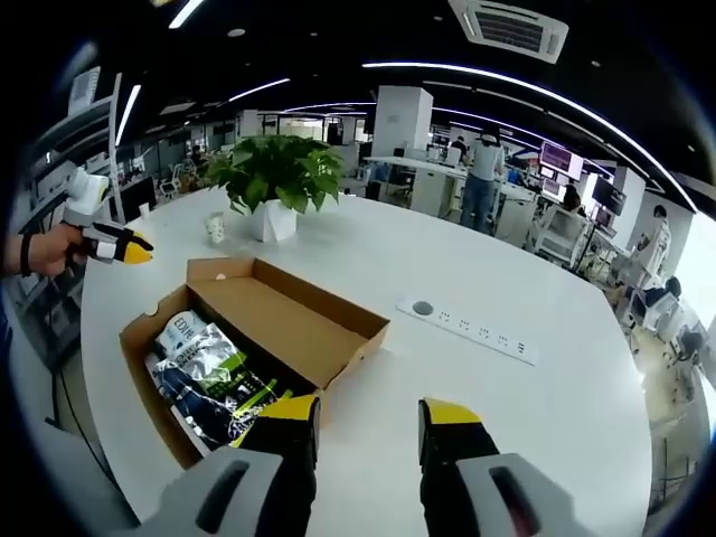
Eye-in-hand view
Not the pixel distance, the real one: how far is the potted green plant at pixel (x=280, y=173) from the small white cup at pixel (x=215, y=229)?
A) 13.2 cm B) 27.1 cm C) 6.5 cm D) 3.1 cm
B)
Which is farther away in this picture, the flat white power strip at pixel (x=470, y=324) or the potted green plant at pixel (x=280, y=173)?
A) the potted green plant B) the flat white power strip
A)
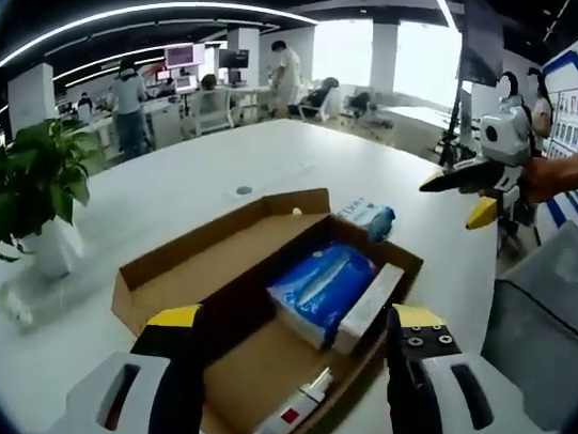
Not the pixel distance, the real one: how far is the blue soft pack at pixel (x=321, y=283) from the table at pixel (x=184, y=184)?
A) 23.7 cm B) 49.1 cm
B)
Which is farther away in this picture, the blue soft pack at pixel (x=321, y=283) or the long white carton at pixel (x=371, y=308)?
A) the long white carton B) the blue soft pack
B)
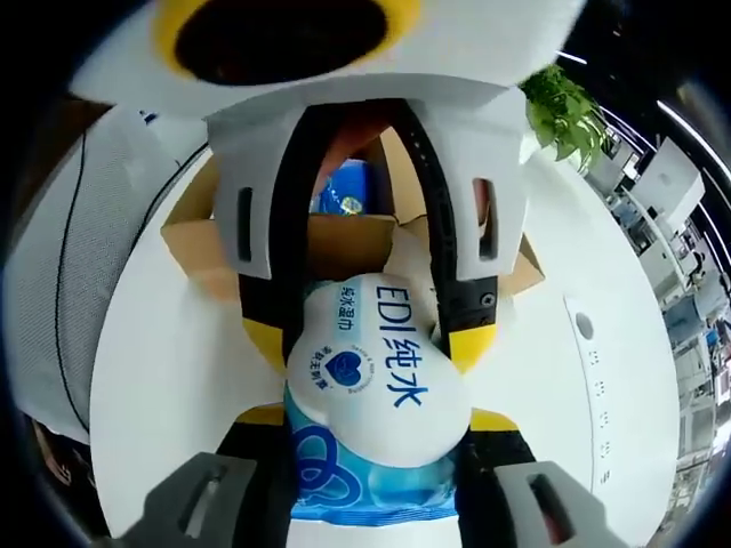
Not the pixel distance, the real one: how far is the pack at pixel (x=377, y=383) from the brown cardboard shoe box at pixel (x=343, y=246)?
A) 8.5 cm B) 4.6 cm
A)
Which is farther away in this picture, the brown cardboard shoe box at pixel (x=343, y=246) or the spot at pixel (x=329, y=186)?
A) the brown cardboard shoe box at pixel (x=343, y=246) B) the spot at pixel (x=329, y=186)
B)
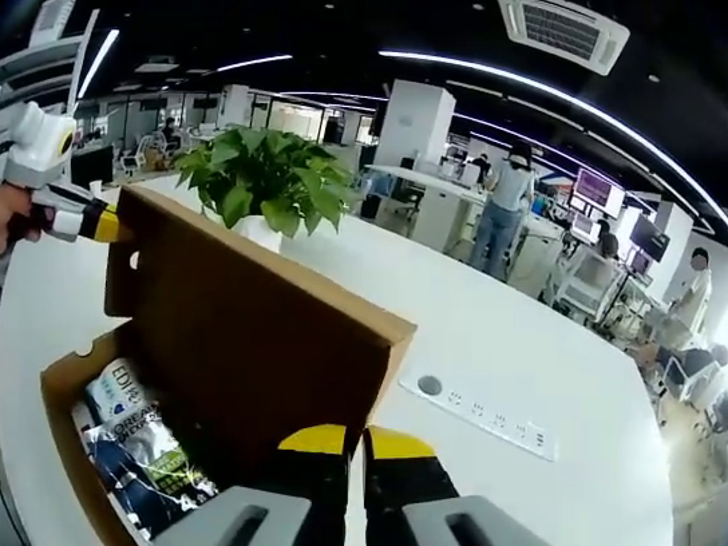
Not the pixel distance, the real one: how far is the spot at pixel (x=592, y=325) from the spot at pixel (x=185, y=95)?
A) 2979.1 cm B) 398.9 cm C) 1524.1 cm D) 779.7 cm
D)
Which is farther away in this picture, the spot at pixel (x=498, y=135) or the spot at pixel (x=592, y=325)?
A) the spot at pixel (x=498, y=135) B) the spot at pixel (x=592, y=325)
A)
